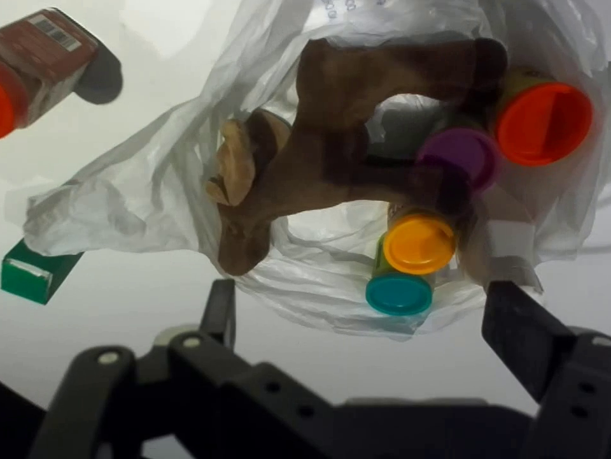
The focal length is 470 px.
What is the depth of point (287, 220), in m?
0.401
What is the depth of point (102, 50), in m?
0.337
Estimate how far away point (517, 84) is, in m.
0.283
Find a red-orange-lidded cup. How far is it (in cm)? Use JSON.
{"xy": [544, 125], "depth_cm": 28.2}
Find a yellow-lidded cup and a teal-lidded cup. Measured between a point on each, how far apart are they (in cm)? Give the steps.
Yellow-lidded cup: at (419, 244), depth ≈ 34.2 cm
Teal-lidded cup: at (399, 294), depth ≈ 36.7 cm
Difference in the image plane ≈ 4.1 cm
Depth difference = 36.7 - 34.2 = 2.5 cm
Straight-line distance = √(difference in the image plane² + depth difference²) = √(4.1² + 2.5²) = 4.8 cm
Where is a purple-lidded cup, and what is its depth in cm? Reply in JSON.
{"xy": [463, 149], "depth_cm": 29.6}
